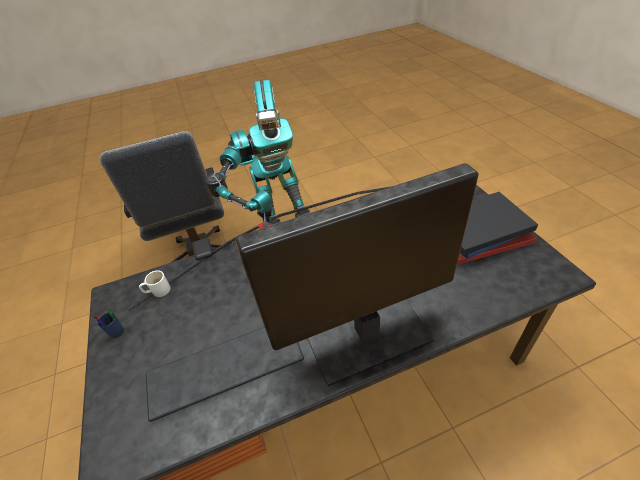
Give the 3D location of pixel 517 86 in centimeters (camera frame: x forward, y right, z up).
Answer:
(450.7, 234.6, 182.4)

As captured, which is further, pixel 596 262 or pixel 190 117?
pixel 190 117

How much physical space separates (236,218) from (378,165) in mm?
1421

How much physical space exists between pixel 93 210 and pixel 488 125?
3974mm

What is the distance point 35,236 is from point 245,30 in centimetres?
413.2

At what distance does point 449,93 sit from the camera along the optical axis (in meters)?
4.538

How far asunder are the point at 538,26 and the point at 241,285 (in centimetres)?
485.0

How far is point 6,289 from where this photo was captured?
288.3cm

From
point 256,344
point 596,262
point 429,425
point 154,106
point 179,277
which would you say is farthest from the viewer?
point 154,106

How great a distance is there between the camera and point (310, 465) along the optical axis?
6.056ft

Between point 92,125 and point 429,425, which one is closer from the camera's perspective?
point 429,425

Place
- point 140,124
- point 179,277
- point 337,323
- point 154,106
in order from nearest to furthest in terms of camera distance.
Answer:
point 337,323 < point 179,277 < point 140,124 < point 154,106

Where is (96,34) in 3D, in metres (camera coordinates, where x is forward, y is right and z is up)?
(5.050, -2.975, 2.736)

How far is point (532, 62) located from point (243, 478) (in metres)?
5.336

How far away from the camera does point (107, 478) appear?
3.971ft

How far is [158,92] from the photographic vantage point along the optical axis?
5.385m

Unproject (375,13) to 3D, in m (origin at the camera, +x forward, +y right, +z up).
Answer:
(6.213, 0.909, 3.710)

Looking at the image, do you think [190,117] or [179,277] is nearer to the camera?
[179,277]

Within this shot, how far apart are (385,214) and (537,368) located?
64.54 inches

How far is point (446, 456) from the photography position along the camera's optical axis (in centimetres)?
182.0

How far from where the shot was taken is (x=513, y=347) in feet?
7.160

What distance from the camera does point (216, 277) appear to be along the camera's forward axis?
70.09 inches

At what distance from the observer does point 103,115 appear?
499.5cm
